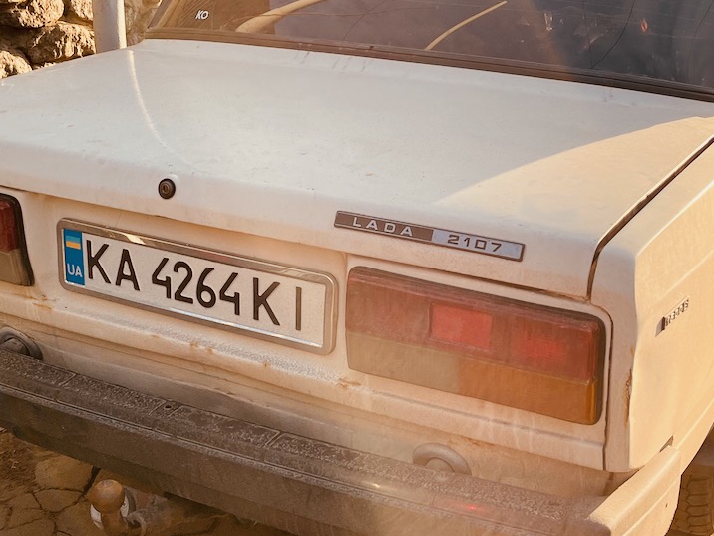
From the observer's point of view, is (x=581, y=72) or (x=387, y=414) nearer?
(x=387, y=414)

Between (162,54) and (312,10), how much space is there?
0.45 meters

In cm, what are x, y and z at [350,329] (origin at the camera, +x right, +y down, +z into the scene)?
(-1, 11, 211)

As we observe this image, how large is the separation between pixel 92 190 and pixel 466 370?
0.85 meters

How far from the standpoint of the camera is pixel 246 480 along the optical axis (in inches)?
86.9

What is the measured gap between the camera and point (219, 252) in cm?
223

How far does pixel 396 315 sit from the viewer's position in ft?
6.73

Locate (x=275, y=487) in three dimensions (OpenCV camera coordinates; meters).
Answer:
(-0.15, 0.42, 2.18)

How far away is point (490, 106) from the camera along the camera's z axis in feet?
8.53

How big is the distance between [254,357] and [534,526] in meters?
0.63

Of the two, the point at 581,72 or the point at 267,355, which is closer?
the point at 267,355

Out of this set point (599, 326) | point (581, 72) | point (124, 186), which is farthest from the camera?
point (581, 72)

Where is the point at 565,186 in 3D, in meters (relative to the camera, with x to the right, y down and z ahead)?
(0.39, -0.15, 2.11)

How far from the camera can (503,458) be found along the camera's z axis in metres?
2.14

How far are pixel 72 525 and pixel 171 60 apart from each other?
4.20ft

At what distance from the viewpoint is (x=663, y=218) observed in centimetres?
201

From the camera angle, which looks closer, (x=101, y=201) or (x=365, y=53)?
(x=101, y=201)

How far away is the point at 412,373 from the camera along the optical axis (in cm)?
208

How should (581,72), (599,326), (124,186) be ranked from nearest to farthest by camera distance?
1. (599,326)
2. (124,186)
3. (581,72)

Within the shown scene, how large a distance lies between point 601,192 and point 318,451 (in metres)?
0.73

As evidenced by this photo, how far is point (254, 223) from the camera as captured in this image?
214 cm

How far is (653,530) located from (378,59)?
1.37 meters

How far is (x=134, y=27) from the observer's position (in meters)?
5.93
